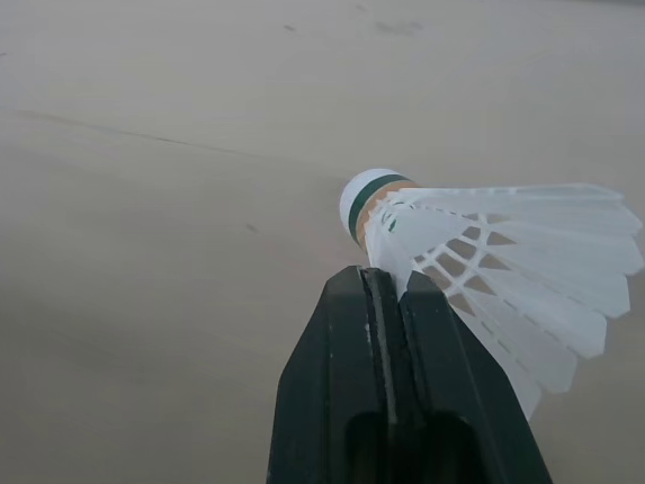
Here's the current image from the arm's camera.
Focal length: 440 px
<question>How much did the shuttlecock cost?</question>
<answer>The photo doesn't show its price, so I can't tell.</answer>
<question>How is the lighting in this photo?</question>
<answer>Dim and fairly soft.</answer>
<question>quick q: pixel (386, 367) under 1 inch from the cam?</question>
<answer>No</answer>
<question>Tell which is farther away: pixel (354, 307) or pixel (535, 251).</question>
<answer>Pixel (535, 251)</answer>
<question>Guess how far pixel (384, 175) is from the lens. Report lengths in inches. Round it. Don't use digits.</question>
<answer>Five inches</answer>
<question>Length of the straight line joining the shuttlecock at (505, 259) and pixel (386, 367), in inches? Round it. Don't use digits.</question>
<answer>Three inches</answer>
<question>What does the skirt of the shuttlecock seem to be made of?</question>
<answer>It seems to be made of thin white plastic.</answer>
